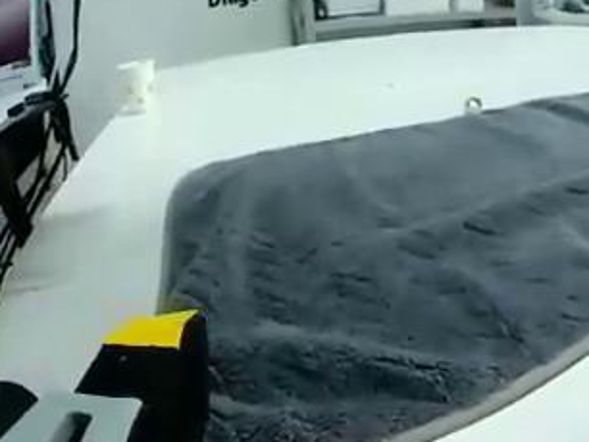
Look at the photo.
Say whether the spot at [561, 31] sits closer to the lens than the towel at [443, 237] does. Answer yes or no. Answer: No
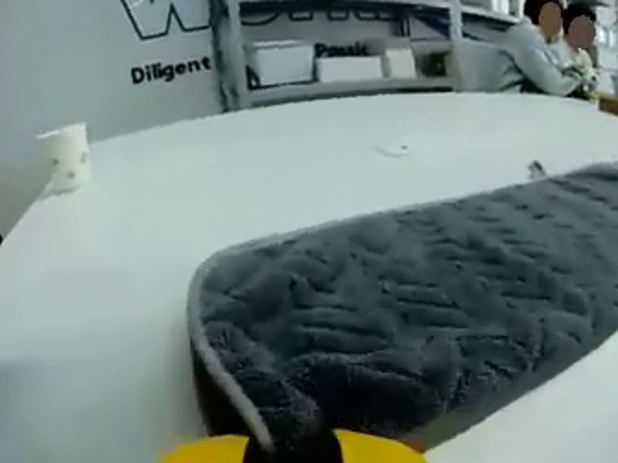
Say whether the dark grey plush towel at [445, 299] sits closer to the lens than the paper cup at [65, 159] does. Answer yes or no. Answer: Yes
